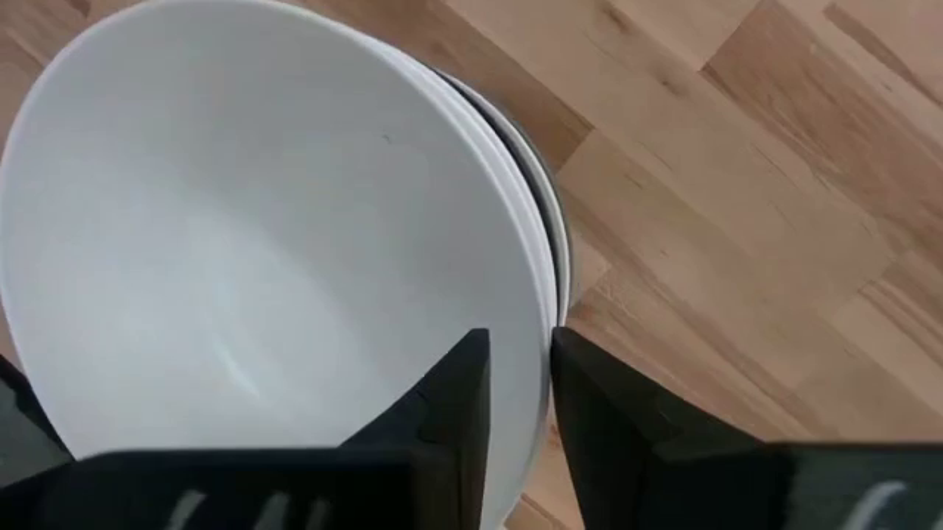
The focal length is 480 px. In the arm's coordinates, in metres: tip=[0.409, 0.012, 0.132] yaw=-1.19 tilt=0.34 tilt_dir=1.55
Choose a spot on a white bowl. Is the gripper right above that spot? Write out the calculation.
White bowl: at (263, 234)
Where the gripper would land: (589, 241)
Error right in the picture: about -0.095 m
Error up in the picture: about 0.016 m
Picture right, in the arm's axes = (cos(yaw), sin(yaw)) = (cos(-1.19), sin(-1.19)) = (0.372, -0.928)
Picture up, in the arm's axes = (-sin(yaw), cos(yaw)) = (0.928, 0.372)
Move = error right * picture right + error up * picture up = -0.095 * (0.372, -0.928) + 0.016 * (0.928, 0.372) = (-0.020, 0.094) m
Goal = tip + move = (0.409, 0.012) + (-0.020, 0.094) = (0.389, 0.106) m
Distance to move = sqrt((-0.020)^2 + 0.094^2) = 0.096 m
Lined up (within 0.02 m)? 0.096 >= 0.02, so no
